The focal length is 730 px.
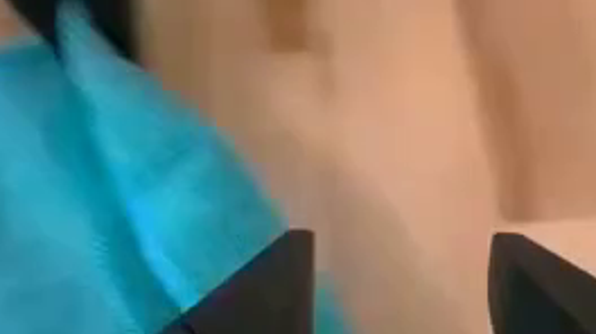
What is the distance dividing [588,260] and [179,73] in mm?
123

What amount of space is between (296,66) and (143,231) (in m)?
0.065

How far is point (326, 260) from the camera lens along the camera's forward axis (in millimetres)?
188

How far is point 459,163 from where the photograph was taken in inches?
7.82

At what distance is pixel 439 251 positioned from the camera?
0.189 m

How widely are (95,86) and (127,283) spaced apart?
50 mm

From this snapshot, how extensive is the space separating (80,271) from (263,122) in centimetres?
6.1

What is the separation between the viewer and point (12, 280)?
0.613 feet

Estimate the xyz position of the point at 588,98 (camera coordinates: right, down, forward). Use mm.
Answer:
(84, -20, 206)

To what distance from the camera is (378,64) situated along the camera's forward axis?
0.211m

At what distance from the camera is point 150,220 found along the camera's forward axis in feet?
0.586

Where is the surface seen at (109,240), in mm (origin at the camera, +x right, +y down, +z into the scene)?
(-47, 18, 188)

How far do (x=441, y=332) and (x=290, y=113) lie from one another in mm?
71

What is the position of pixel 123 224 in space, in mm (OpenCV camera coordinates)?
(-44, 14, 190)

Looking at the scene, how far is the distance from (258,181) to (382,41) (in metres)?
0.057

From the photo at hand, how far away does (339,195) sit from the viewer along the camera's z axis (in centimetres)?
19.5

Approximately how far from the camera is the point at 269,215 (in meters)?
0.190

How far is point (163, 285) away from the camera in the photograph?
18.0 cm
